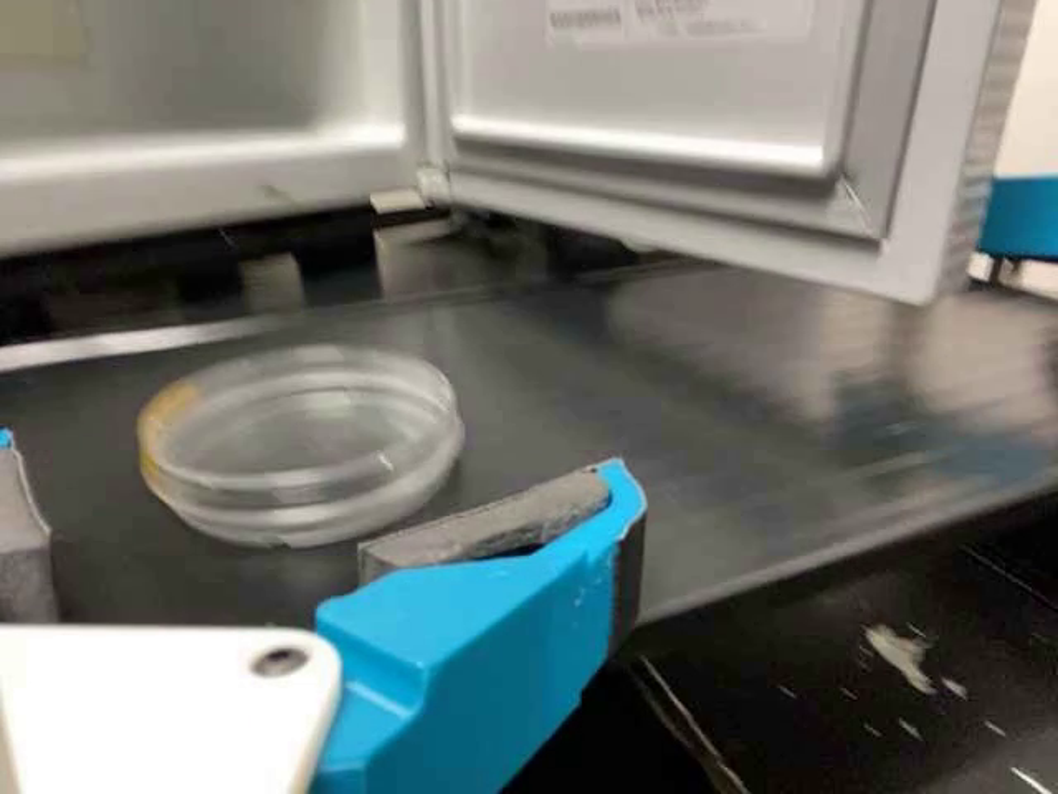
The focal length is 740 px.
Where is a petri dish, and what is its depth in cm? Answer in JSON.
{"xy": [300, 437], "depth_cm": 25.4}
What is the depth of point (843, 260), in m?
0.282
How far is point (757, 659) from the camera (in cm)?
38.2
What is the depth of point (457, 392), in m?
0.297
